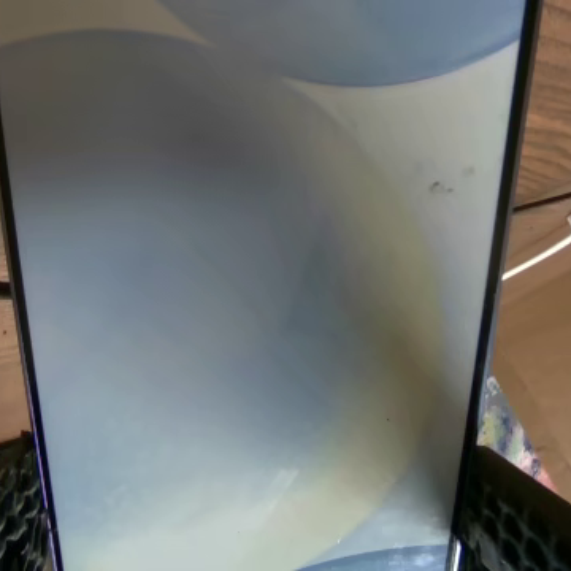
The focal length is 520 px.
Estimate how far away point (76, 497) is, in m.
0.089
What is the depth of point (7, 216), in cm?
7.5
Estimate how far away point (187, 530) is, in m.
0.091
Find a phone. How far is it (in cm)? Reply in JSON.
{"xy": [257, 148], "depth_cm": 7.2}
